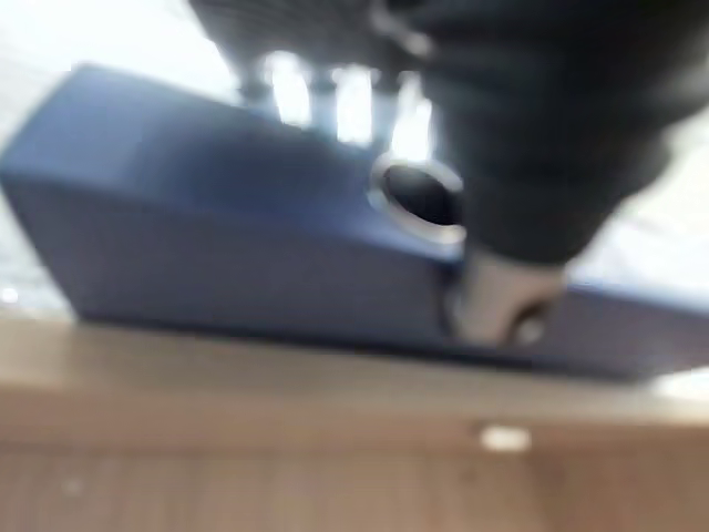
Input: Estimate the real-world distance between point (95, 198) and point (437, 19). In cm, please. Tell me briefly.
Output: My estimate is 9.8 cm.
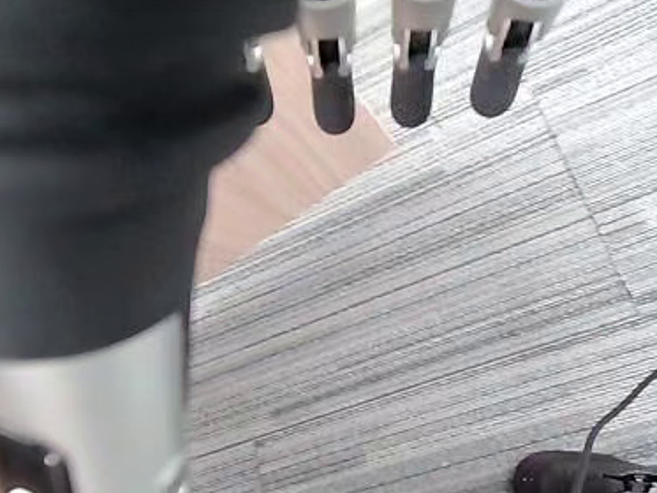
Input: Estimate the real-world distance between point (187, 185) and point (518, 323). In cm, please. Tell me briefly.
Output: My estimate is 56.5 cm.
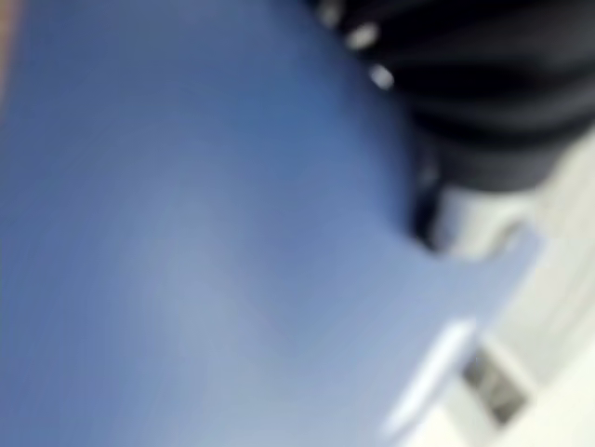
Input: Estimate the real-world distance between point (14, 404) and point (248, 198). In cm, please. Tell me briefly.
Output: My estimate is 6.7 cm.
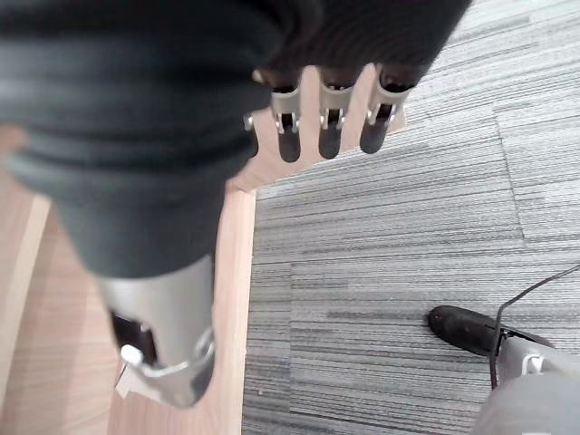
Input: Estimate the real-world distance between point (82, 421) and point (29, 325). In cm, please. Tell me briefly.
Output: My estimate is 16.7 cm.
